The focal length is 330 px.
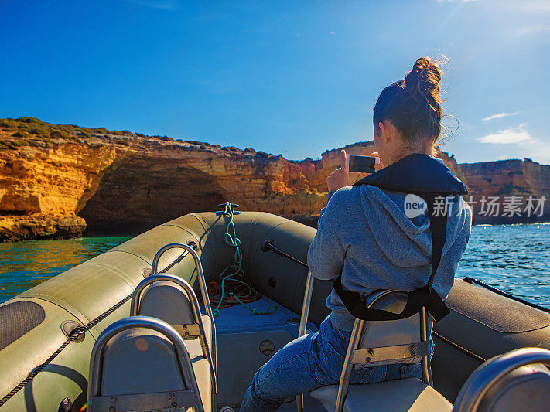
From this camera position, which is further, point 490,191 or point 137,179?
point 490,191

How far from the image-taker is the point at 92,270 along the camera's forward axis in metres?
2.23

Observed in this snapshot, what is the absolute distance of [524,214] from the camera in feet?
180

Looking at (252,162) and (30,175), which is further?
(252,162)

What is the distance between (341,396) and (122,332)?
24.4 inches

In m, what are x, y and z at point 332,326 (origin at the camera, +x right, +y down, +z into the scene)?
(0.18, 0.38, 1.05)

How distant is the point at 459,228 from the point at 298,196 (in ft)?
85.9

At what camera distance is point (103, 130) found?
25010mm

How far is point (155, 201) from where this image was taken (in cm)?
2581

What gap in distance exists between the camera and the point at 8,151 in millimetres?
16052

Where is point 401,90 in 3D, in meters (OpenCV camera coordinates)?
(0.36, -0.33, 0.95)

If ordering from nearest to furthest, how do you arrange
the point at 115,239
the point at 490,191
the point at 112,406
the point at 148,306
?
the point at 112,406 → the point at 148,306 → the point at 115,239 → the point at 490,191

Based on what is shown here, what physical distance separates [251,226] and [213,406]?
7.61ft

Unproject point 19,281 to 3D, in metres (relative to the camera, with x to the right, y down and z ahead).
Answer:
(-4.56, 1.35, 5.82)

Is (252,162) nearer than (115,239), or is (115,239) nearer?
(115,239)

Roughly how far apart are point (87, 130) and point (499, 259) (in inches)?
1022

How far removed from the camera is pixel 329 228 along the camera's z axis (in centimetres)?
92

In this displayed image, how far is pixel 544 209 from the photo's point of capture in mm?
55441

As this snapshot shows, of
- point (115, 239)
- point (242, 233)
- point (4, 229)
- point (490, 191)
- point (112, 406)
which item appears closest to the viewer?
point (112, 406)

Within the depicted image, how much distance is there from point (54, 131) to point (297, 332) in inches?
952

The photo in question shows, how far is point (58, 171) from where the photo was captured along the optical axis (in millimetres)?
18130

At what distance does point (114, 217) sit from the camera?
25.3m

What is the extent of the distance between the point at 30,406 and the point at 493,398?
4.91 ft
